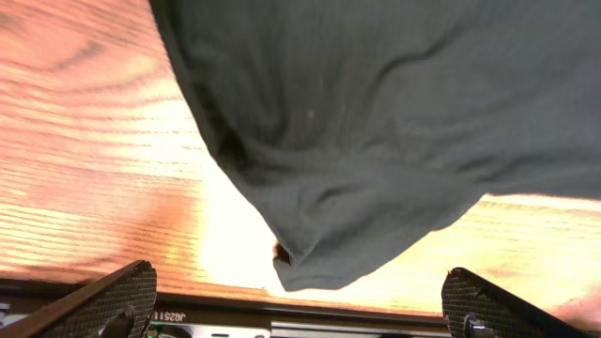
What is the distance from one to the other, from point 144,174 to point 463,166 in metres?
0.213

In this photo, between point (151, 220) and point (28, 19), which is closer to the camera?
point (28, 19)

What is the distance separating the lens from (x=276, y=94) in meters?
0.165

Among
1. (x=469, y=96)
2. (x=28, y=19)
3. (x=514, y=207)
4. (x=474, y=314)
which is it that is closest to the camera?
(x=474, y=314)

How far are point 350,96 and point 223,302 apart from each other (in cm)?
22.0

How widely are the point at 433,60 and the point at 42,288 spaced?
322mm

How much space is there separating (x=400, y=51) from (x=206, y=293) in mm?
245

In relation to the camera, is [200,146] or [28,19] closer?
[28,19]

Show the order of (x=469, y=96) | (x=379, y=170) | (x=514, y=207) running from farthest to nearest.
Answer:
(x=514, y=207), (x=379, y=170), (x=469, y=96)

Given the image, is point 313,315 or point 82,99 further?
point 313,315

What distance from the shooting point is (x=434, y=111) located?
185 mm

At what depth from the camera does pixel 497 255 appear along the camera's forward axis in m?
0.291

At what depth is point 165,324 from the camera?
24.5cm

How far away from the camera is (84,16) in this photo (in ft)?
0.436

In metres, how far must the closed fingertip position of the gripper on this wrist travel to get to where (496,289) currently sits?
0.053

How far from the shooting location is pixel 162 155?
0.590ft

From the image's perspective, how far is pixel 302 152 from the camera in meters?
0.189

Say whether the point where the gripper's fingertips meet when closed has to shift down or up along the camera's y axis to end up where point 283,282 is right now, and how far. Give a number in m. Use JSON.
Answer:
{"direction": "down", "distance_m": 0.062}

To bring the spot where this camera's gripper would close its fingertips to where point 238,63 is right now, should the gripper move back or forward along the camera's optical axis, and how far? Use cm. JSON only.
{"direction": "forward", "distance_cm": 5.8}

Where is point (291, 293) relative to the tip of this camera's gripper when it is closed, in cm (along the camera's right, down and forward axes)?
(-0.9, 8.2, 19.0)

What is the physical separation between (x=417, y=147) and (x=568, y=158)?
0.406 ft

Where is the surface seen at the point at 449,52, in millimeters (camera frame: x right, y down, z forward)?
(80, -64, 164)

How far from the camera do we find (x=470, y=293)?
0.266ft

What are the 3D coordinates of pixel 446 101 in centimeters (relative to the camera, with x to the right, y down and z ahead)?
(8.6, -4.1, 18.2)

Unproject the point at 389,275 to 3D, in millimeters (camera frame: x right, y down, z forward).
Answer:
(82, 100, 288)

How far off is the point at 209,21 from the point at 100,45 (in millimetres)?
53

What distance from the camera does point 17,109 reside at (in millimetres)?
154
